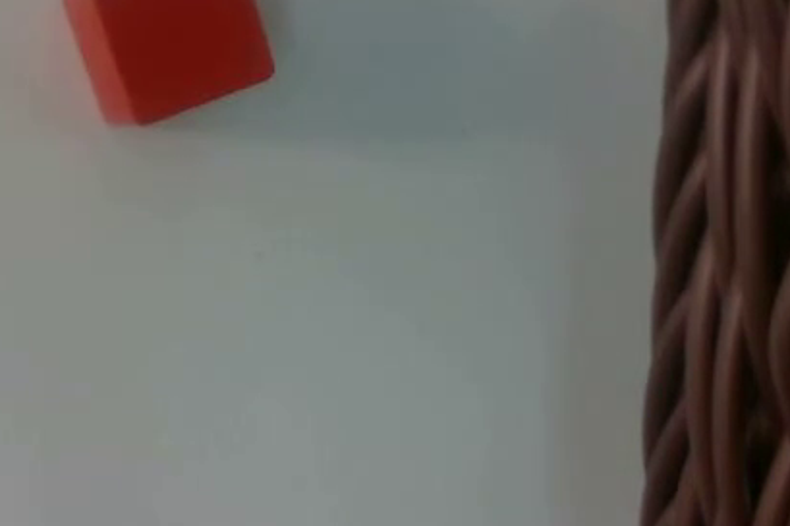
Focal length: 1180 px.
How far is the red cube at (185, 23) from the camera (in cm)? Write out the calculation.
Real size ≈ 3.7 cm
Edges: (82, 58), (256, 0)
Size in the image = √((256 - 82)² + (58 - 0)²) = 183 px
Distance = focal length × real size / size in the image = 1180 × 3.7 / 183 = 23.9 cm
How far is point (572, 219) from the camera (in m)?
0.292
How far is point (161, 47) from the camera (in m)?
0.219
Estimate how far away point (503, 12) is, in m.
0.277
